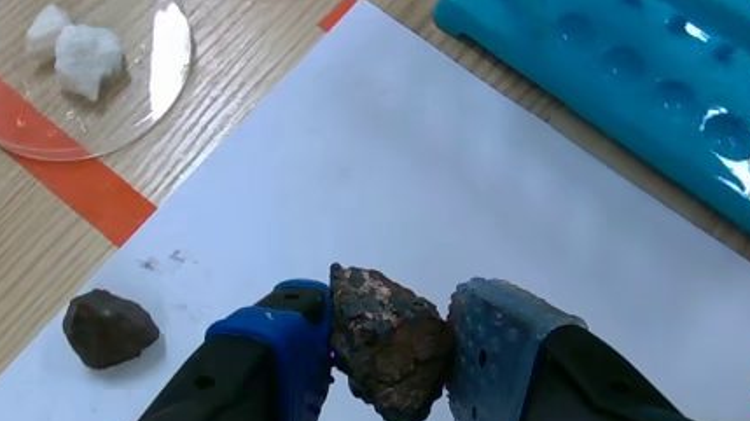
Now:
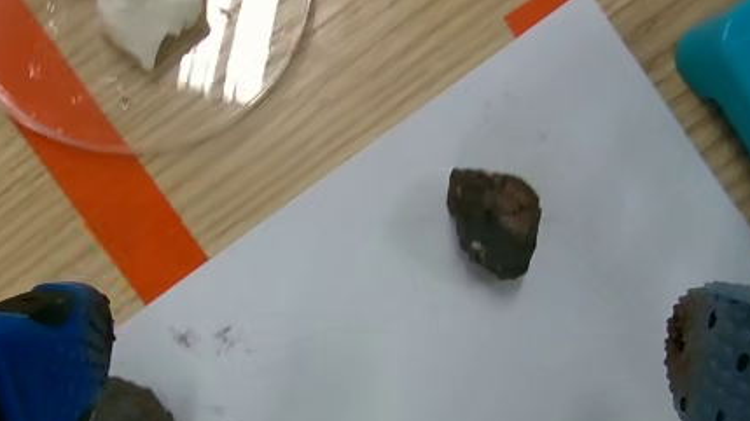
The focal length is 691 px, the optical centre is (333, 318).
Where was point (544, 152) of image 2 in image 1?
[365, 93]
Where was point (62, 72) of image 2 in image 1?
[39, 119]
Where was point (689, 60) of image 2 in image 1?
[440, 17]
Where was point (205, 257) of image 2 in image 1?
[154, 208]
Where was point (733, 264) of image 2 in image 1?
[514, 128]
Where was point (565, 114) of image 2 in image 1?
[372, 68]
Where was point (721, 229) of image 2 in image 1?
[498, 110]
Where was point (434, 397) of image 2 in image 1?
[333, 260]
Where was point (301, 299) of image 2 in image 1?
[225, 219]
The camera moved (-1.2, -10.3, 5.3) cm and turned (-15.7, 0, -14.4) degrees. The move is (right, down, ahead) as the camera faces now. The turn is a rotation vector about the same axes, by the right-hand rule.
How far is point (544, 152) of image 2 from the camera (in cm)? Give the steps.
Same point in image 1: (365, 93)
Lens distortion: small
Corrected for the turn = (365, 93) rotated by (15.7, 0, 14.4) degrees = (458, -123)
Shift in y = -123 - 152 = -275 px
Pixels from centre = -123 - 318 = -441 px
Depth = (focal length * move down - pixels from centre * move ahead) / shift = (691 * (-10.3) - (-441) * 5.3) / (-275) = (-7117.3 - (-2337.3)) / (-275) = -4780 / (-275) = 17.4 cm
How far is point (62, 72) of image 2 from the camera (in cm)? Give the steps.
Same point in image 1: (39, 119)
Lens distortion: small
Corrected for the turn = (39, 119) rotated by (15.7, 0, 14.4) degrees = (89, -190)
Shift in y = -190 - 72 = -262 px
Pixels from centre = -190 - 318 = -508 px
Depth = (focal length * move down - pixels from centre * move ahead) / shift = (691 * (-10.3) - (-508) * 5.3) / (-262) = (-7117.3 - (-2692.4)) / (-262) = -4424.9 / (-262) = 16.9 cm
